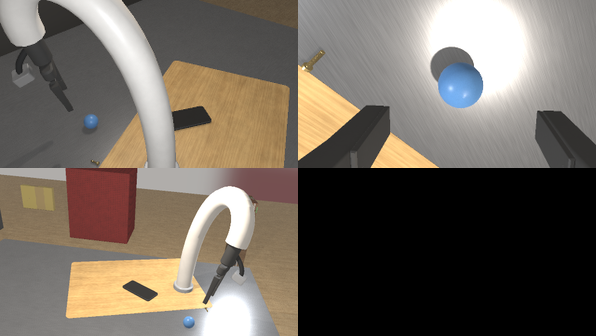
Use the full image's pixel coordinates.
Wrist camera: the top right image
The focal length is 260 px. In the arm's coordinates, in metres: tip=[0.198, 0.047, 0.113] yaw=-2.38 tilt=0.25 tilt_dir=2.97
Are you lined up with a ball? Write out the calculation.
Ball: at (461, 85)
Going straight down, the gripper lands at: (442, 29)
Gap right in the picture ≈ 0.013 m
Gap up in the picture ≈ -0.039 m
Picture right, in the arm's axes = (cos(yaw), sin(yaw)) = (cos(-2.38), sin(-2.38)) = (-0.724, -0.690)
Picture up, in the arm's axes = (-sin(yaw), cos(yaw)) = (0.690, -0.724)
Move = gap right · picture right + gap up · picture up = 0.013 · (-0.724, -0.690) + (-0.039) · (0.690, -0.724) = (-0.036, 0.019) m
Target = tip + move = (0.198, 0.047) + (-0.036, 0.019) = (0.162, 0.066) m
Length of the move = √((-0.036)² + 0.019²) = 0.041 m
Lined up (within 0.02 m)? 0.041 ≥ 0.02, so no
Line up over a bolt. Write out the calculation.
Bolt: at (312, 61)
Going straight down, the gripper lands at: (442, 29)
Gap right in the picture ≈ -0.118 m
Gap up in the picture ≈ -0.025 m
Picture right, in the arm's axes = (cos(yaw), sin(yaw)) = (cos(-2.38), sin(-2.38)) = (-0.724, -0.690)
Picture up, in the arm's axes = (-sin(yaw), cos(yaw)) = (0.690, -0.724)
Move = gap right · picture right + gap up · picture up = -0.118 · (-0.724, -0.690) + (-0.025) · (0.690, -0.724) = (0.068, 0.100) m
Target = tip + move = (0.198, 0.047) + (0.068, 0.100) = (0.266, 0.147) m
Length of the move = √(0.068² + 0.100²) = 0.121 m
Lined up before moving (within 0.02 m)? 0.121 ≥ 0.02, so no
